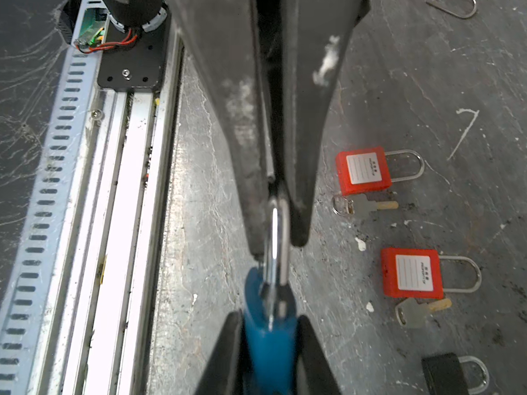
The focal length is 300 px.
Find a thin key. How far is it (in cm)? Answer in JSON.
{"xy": [362, 205], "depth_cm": 30.1}
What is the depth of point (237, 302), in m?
0.277
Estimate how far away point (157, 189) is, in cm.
31.1
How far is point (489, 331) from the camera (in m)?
0.269
